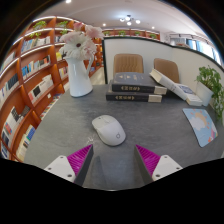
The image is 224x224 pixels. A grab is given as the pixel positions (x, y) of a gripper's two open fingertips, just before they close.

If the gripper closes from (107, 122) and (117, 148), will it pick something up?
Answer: No

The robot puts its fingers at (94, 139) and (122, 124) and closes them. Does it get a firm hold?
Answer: Yes

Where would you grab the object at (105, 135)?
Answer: [[93, 138], [121, 123]]

